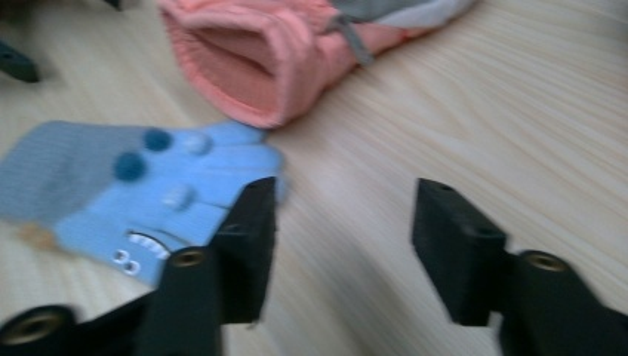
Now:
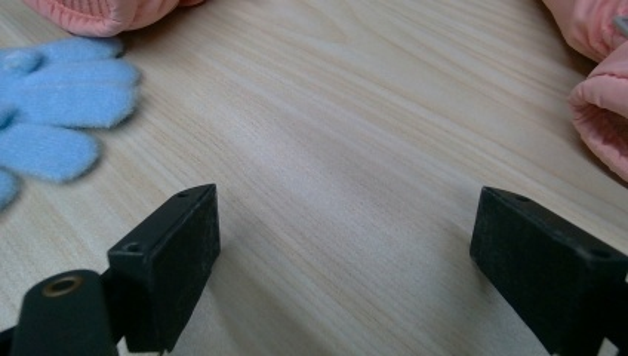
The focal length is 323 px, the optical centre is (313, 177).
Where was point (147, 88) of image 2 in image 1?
[290, 173]
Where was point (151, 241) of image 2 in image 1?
on the gripper
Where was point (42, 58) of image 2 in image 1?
[209, 142]
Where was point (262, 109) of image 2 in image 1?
[391, 203]
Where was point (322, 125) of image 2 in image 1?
hidden
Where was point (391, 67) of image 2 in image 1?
[512, 169]
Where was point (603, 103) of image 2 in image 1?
out of view
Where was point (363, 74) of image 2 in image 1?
[484, 175]
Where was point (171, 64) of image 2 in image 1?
[308, 149]
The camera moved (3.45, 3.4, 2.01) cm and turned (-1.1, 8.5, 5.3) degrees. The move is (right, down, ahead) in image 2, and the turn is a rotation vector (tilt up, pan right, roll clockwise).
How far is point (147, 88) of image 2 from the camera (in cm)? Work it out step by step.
In image 1: (290, 173)
Lens distortion: small
Corrected for the turn = (290, 173) rotated by (1.1, -8.5, -5.3) degrees = (240, 171)
Parallax in x = 240 − 147 = 93 px
Pixels from centre = 240 − 313 = -73 px
Depth = (focal length × move right − pixels from centre × move ahead) ÷ parallax = (323 × 3.45 − (-73) × 2.01) ÷ 93 = (1114.35 − (-146.73)) ÷ 93 = 1261.08 ÷ 93 = 13.6 cm
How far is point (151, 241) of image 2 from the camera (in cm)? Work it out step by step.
In image 1: it moves with the camera, so can't triangulate
Depth ≈ 6.0 cm
